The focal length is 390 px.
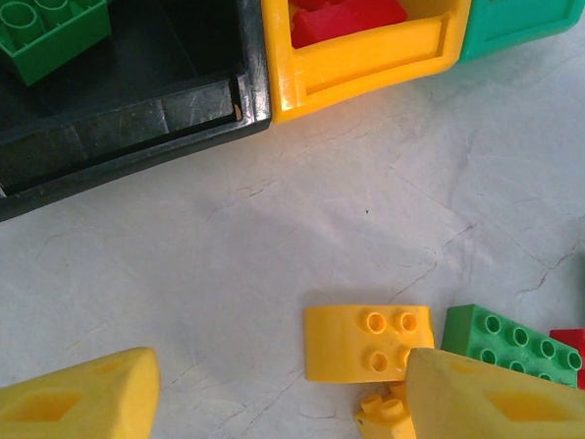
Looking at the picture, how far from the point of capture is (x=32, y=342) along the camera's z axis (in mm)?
142

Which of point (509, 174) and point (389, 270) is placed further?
point (509, 174)

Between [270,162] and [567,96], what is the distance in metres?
0.240

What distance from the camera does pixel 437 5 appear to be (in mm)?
204

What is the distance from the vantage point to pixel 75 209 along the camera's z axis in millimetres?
161

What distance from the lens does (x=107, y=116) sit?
0.438 feet

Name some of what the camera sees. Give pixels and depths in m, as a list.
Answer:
- yellow rounded brick [369, 342]: 0.162 m
- green brick [502, 342]: 0.182 m

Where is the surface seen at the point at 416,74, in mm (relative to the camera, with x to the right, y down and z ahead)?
(66, -77, 206)

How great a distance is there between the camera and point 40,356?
0.464 ft

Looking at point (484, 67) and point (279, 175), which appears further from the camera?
point (484, 67)

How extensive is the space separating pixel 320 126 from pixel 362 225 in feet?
0.195

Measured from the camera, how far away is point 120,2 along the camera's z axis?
0.196 metres

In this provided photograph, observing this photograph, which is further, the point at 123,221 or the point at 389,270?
the point at 389,270

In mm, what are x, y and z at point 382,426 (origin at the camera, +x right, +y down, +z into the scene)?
(35, 80, 148)

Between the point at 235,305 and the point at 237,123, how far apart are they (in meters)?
0.079

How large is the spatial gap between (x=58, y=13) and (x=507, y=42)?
0.789 ft

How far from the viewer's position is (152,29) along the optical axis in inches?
7.73

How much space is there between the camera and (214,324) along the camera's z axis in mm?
165
